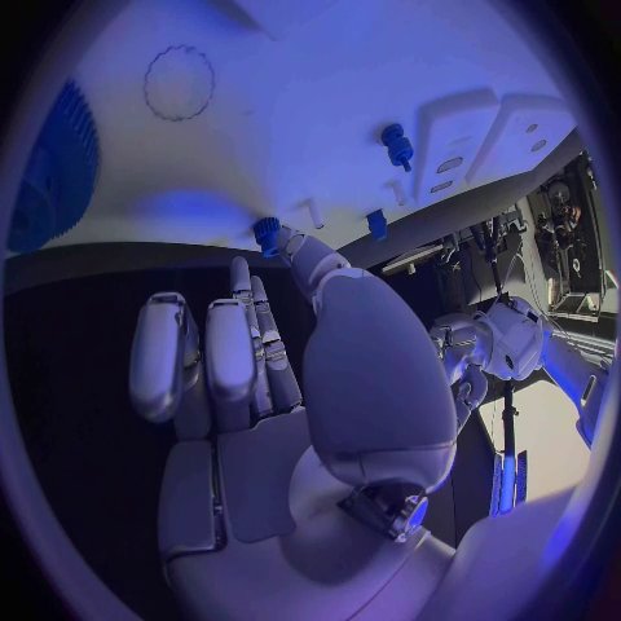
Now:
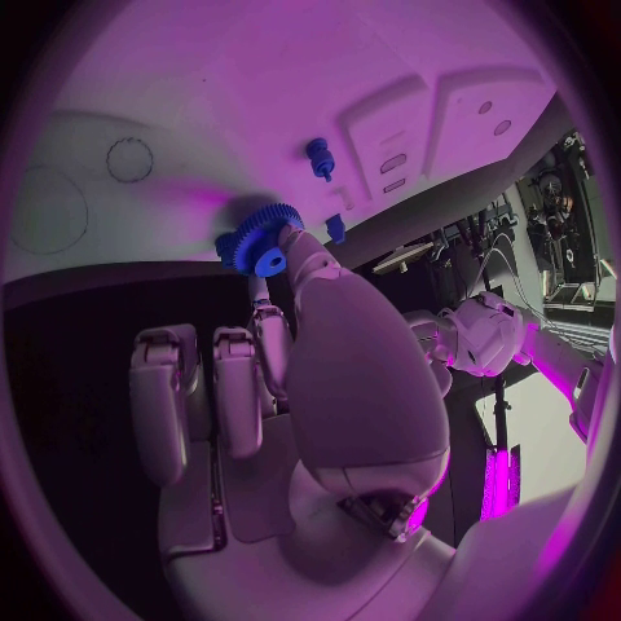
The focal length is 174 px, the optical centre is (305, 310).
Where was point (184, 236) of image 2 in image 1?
[221, 215]
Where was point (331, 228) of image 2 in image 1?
[373, 223]
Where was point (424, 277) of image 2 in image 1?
[432, 279]
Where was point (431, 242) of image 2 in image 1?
[441, 245]
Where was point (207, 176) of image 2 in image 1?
[273, 137]
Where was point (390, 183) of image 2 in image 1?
[439, 183]
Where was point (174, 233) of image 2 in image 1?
[209, 210]
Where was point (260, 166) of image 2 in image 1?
[334, 140]
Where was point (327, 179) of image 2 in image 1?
[406, 168]
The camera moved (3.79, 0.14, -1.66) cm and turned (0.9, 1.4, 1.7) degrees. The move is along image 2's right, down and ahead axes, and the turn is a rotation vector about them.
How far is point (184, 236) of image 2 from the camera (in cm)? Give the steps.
Same point in image 1: (221, 215)
Lens distortion: too large to triangulate
Estimated depth ≈ 11.3 cm
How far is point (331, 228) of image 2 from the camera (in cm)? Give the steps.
Same point in image 1: (373, 223)
Lens distortion: too large to triangulate
Estimated depth ≈ 19.0 cm
